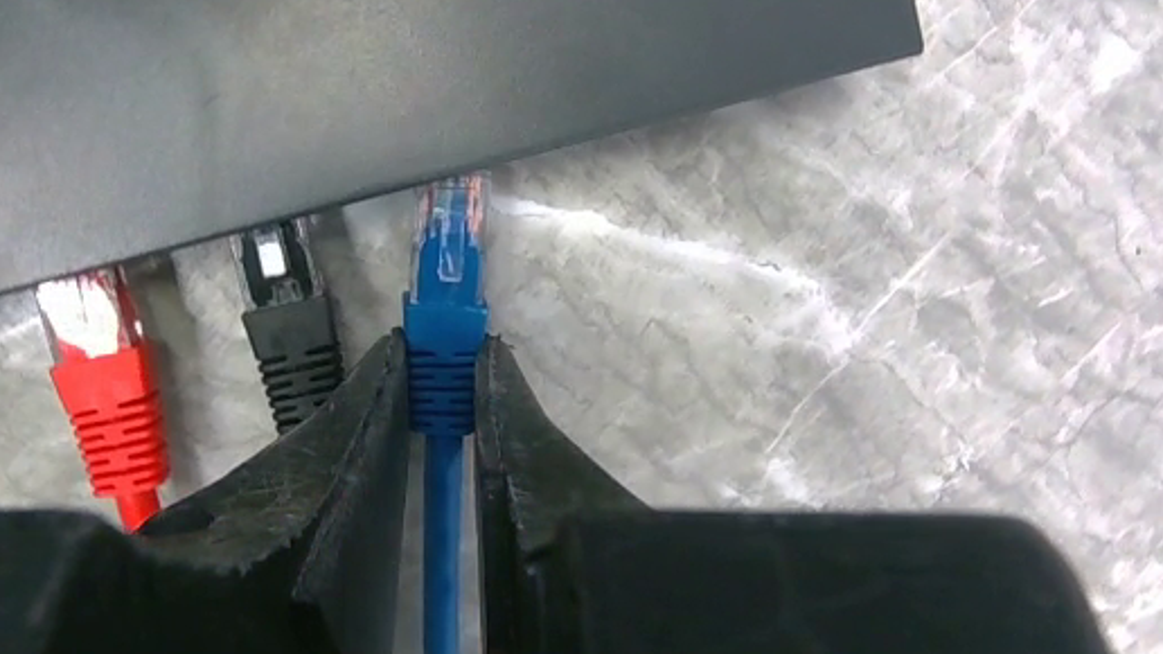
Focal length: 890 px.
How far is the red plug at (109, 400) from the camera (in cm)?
12.6
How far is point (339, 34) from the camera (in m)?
0.123
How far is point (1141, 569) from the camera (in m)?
0.175
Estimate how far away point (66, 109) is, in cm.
11.9
